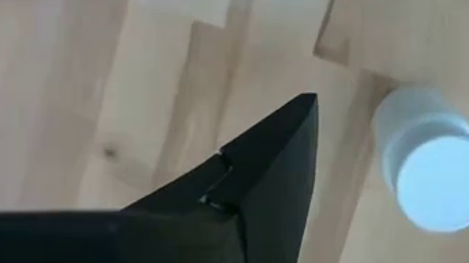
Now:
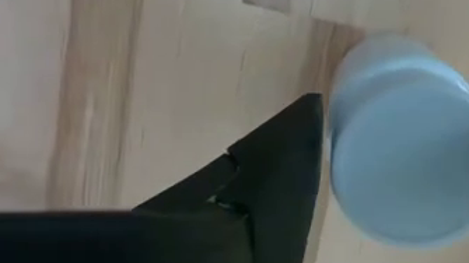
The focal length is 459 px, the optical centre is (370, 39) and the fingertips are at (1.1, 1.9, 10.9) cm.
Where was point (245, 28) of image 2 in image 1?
[313, 72]
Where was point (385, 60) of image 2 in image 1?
[412, 103]
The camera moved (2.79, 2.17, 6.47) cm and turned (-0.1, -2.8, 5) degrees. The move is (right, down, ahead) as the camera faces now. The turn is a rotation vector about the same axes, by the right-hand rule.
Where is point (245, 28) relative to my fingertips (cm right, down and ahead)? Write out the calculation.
In image 1: (313, 72)
Lens distortion: small
With the camera's turn undone = (313, 72) rotated by (0.1, 2.8, -5) degrees = (339, 75)
Disparity in x = 339 - 245 = 94 px
Pixels from centre = 339 - 370 = -31 px
Depth = (focal length * move right - pixels from centre * move ahead) / disparity = (459 * 2.79 - (-31) * 6.47) / 94 = (1280.61 - (-200.57)) / 94 = 1481.18 / 94 = 15.8 cm
Right of the camera = (x - centre x) * depth / focal length = (245 - 370) * 15.8 / 459 = -4.3 cm
Down from the camera = (y - centre y) * depth / focal length = (28 - 39) * 15.8 / 459 = -0.4 cm
From the fingertips = (right, down, depth) - fingertips = (-4.3, -0.4, 15.8) - (1.1, 1.9, 10.9) = (-5.4, -2.3, 4.9) cm
Between the fingers? no
